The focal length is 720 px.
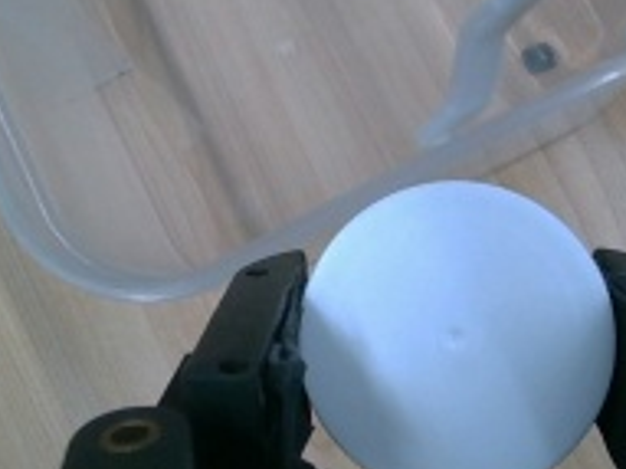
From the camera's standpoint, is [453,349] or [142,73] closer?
[453,349]

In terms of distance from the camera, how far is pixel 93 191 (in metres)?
0.265

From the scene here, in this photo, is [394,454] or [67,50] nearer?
[394,454]

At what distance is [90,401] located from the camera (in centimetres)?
25.6

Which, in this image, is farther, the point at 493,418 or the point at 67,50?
the point at 67,50

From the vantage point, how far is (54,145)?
0.269 m

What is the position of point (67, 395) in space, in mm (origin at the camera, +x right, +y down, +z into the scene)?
(-85, 56, 257)

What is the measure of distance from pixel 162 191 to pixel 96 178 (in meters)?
0.024

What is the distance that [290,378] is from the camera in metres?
0.075

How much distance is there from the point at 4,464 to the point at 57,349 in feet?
0.141

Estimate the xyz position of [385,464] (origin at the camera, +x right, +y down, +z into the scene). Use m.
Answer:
(0.008, 0.025, 0.077)

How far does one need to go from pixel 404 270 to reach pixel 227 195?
18.6 centimetres

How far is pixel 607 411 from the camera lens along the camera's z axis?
8.2 centimetres

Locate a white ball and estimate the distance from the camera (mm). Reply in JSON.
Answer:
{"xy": [450, 339], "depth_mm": 77}

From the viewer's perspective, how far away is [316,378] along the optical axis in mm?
80

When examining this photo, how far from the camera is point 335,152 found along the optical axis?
25.7cm

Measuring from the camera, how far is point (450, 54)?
25.8 centimetres

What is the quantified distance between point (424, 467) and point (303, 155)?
0.190 metres
